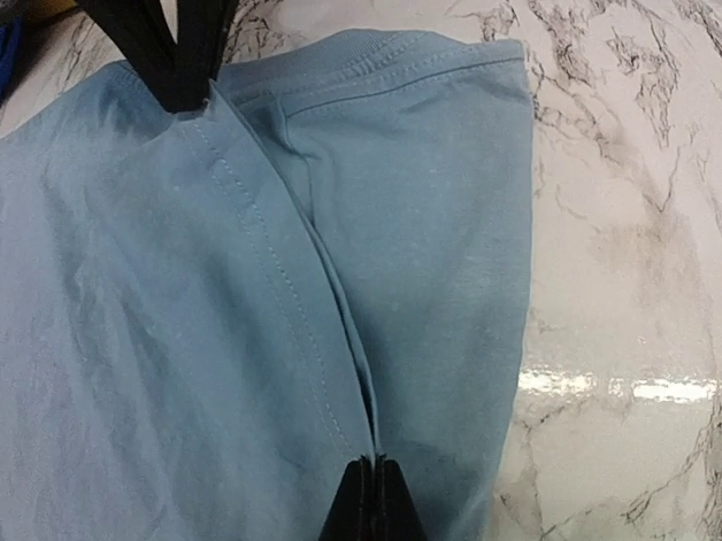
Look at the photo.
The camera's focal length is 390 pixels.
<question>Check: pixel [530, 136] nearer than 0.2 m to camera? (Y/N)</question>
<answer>Y</answer>
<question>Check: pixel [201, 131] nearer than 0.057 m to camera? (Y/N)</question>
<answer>N</answer>
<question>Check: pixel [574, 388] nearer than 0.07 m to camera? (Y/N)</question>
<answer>N</answer>
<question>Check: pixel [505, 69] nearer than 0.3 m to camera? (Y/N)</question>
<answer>Y</answer>
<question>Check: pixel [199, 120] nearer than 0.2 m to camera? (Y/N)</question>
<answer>Y</answer>
